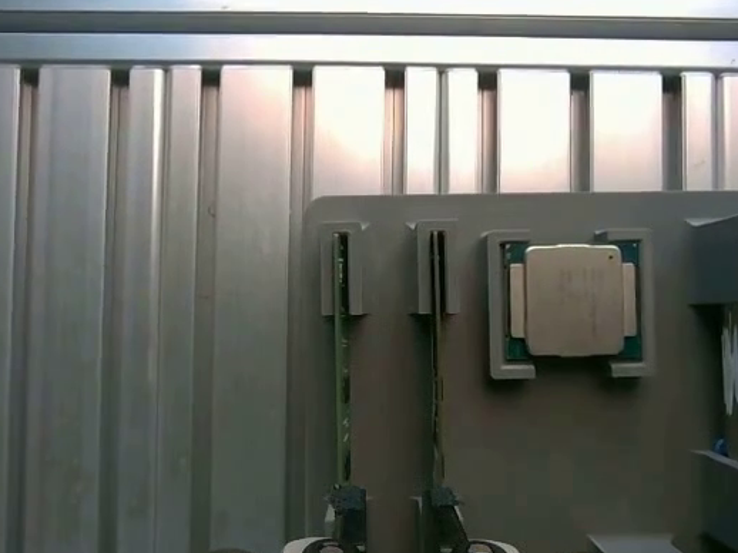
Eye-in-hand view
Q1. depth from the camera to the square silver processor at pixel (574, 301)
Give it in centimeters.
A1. That's 21.6 centimeters.

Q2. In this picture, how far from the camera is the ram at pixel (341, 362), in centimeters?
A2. 21.5 centimeters from the camera.

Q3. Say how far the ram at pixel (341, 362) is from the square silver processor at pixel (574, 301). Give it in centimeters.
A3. Approximately 9.3 centimeters.

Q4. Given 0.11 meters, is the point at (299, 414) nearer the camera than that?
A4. no

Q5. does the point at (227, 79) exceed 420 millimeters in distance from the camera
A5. no

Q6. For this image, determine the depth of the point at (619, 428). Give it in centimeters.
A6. 22.7 centimeters, roughly.

